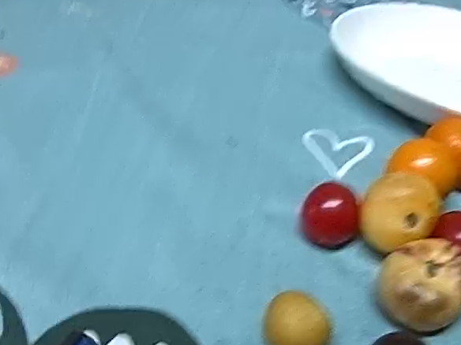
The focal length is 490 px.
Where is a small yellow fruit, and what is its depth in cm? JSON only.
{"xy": [297, 324], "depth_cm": 17.6}
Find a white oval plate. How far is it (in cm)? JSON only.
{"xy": [429, 61], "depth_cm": 42.5}
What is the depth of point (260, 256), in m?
0.23
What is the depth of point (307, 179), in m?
0.27
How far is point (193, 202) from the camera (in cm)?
24.9
